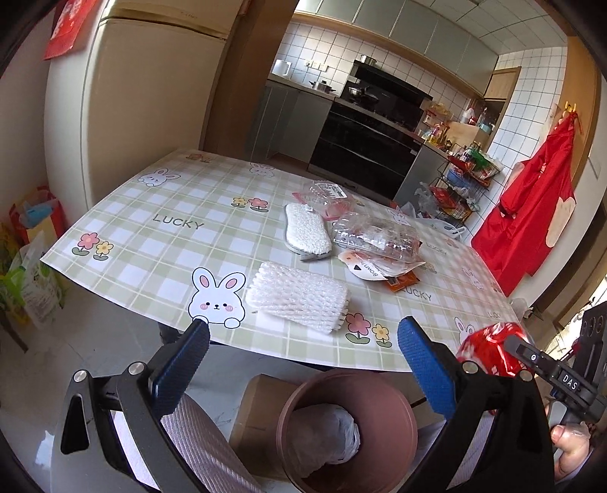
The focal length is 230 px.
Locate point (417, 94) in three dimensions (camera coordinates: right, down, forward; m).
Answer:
(1.218, -1.662, 1.830)

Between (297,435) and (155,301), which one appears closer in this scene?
(155,301)

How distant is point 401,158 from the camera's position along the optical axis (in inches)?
75.39

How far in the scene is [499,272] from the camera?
759mm

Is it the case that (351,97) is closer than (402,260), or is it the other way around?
(402,260)

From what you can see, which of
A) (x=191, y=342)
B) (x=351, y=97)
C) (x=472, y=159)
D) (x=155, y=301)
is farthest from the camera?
(x=351, y=97)

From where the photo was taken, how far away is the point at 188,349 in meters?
0.083

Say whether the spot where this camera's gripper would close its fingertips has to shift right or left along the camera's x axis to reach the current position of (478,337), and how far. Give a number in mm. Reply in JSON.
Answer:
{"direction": "right", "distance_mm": 151}

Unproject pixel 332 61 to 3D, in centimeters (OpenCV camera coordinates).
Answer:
(33.6, -209.0, 191.2)

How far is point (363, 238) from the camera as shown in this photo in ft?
1.398

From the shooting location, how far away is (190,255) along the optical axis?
309 mm

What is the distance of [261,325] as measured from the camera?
0.268 metres

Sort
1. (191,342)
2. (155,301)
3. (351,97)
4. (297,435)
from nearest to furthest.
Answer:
(191,342) → (155,301) → (297,435) → (351,97)

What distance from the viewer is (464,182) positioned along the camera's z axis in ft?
4.349

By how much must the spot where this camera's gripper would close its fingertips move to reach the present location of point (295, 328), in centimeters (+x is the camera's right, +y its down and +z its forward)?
(-0.7, 6.1, 14.9)

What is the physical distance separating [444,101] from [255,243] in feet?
9.177

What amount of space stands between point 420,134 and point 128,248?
270.2 centimetres

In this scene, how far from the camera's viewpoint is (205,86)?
1.849 feet

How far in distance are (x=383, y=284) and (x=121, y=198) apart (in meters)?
0.529

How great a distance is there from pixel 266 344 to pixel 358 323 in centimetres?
14.0

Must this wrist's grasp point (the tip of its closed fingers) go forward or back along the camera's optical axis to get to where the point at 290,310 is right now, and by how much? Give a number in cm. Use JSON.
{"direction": "forward", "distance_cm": 13.5}

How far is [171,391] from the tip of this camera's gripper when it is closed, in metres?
0.083

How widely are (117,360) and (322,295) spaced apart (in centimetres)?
70.9

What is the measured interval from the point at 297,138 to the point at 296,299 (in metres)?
2.085

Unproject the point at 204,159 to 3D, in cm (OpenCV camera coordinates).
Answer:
(-27.2, -25.8, 57.4)

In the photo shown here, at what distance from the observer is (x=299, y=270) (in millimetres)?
287

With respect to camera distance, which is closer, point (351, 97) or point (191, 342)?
point (191, 342)
